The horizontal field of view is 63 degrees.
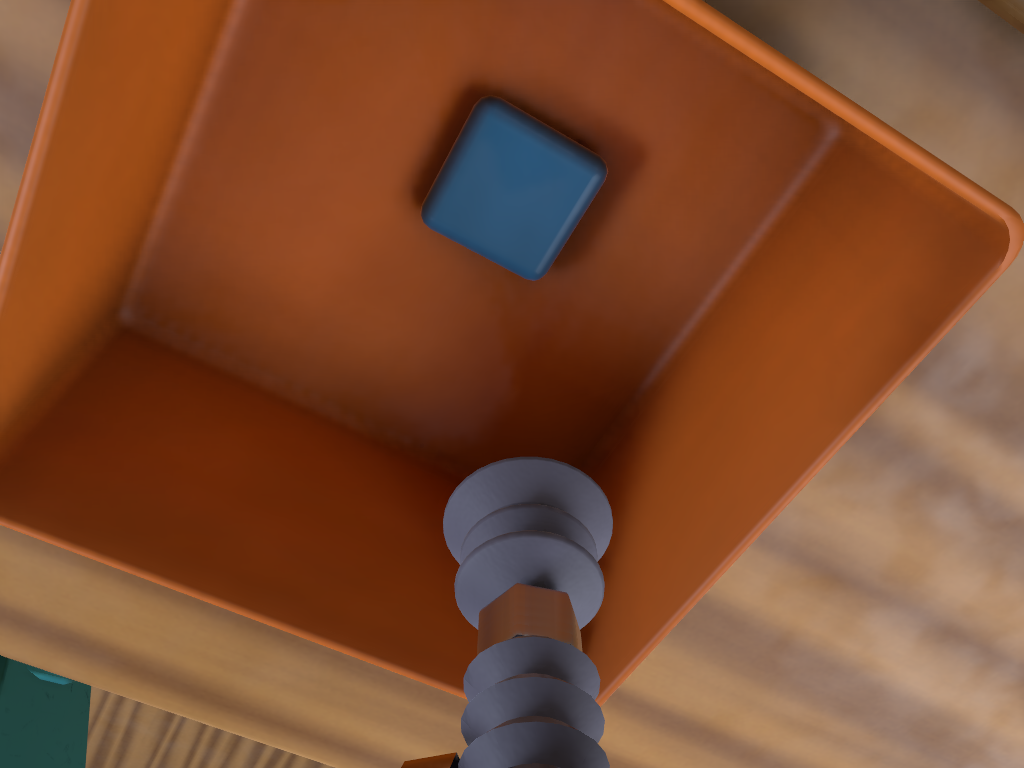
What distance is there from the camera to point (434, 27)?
211 millimetres

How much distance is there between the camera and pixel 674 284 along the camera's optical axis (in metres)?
0.247

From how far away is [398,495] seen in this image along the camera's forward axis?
0.838 feet

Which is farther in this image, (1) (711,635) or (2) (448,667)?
(1) (711,635)

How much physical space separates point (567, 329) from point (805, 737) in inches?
9.50

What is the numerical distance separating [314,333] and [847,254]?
0.497 ft

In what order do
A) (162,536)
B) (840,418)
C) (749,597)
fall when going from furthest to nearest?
(749,597)
(162,536)
(840,418)

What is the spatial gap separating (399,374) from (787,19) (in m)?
0.150

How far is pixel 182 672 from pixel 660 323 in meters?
0.251

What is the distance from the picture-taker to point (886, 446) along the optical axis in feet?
0.967

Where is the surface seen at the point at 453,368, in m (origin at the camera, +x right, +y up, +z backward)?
(-0.018, 0.005, -0.261)

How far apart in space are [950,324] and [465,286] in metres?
0.133

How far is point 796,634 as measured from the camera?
34.2cm

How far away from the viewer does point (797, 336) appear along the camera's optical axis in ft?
0.656

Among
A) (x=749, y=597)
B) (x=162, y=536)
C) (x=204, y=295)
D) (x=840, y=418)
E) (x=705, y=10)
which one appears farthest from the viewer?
(x=749, y=597)

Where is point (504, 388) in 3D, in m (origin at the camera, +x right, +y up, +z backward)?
(-0.002, -0.001, -0.265)

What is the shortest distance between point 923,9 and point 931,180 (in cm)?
7.8

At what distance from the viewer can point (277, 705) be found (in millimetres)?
362

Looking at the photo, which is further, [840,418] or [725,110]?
[725,110]

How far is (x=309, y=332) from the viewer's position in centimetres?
25.5

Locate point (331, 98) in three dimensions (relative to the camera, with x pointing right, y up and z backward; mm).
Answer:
(-48, 75, -220)

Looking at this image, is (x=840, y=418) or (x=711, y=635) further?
(x=711, y=635)

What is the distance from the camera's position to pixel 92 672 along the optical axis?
35.1 cm
